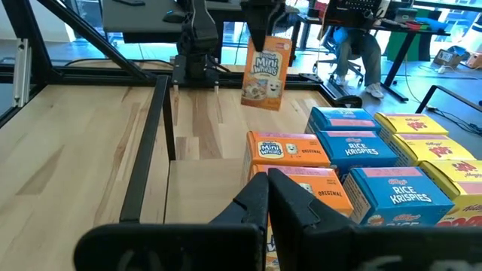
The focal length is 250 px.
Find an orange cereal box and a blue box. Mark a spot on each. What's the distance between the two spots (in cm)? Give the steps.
Orange cereal box: pixel (266, 62), depth: about 43.7 cm
Blue box: pixel (330, 119), depth: about 27.6 cm
Gap across the image: about 12.5 cm
Depth gap = 43.7 - 27.6 = 16.1 cm
Straight-line distance = sqrt(gap across the image^2 + depth gap^2) = sqrt(12.5^2 + 16.1^2) = 20.4 cm
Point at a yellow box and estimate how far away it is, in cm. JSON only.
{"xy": [417, 147], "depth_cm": 24.9}
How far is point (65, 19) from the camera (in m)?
0.528
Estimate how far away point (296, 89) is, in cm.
73.6
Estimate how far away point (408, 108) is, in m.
2.823
